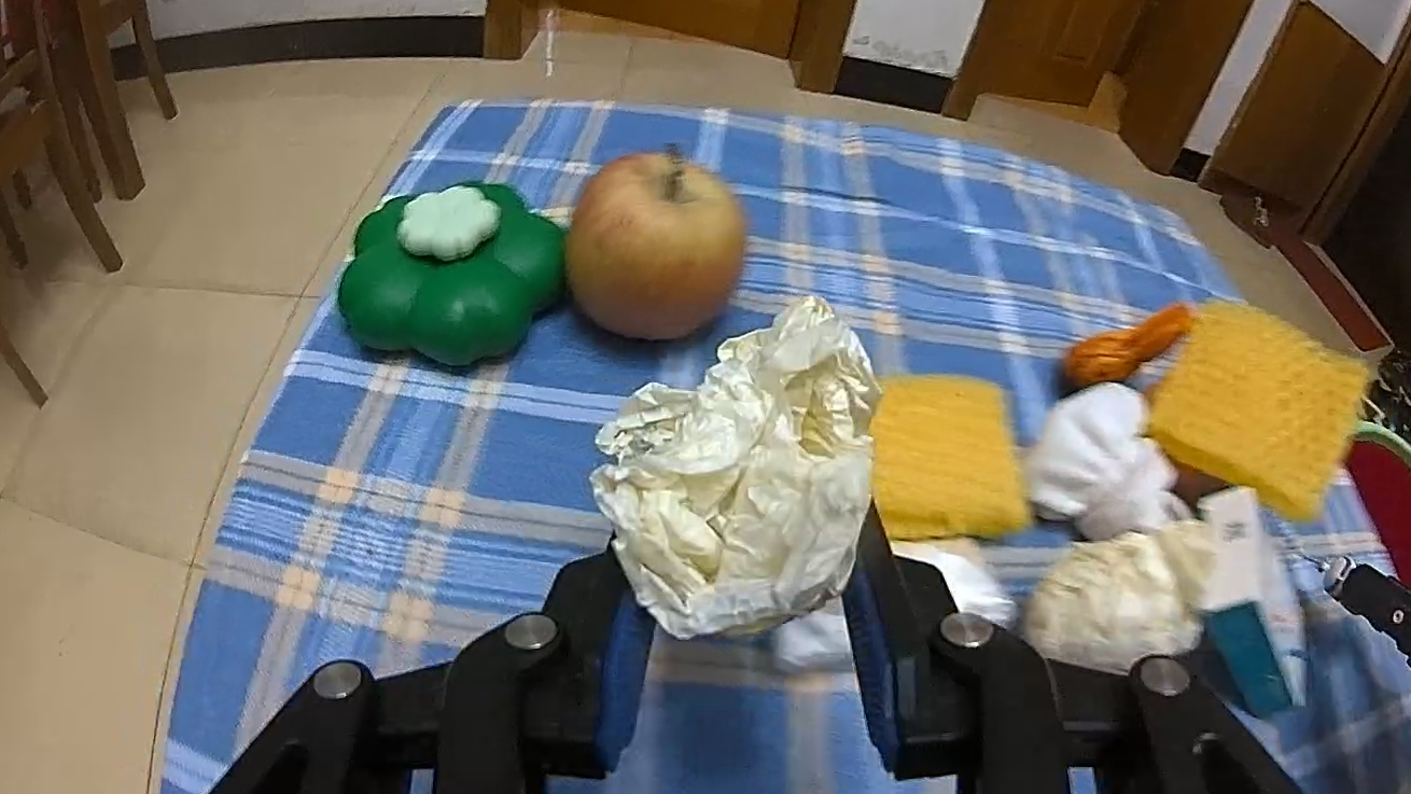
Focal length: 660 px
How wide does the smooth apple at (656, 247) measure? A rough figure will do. 6cm.
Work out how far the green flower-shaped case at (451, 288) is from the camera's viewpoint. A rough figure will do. 21cm.
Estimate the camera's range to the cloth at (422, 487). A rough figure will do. 19cm.
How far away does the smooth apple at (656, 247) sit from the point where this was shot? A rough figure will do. 21cm.
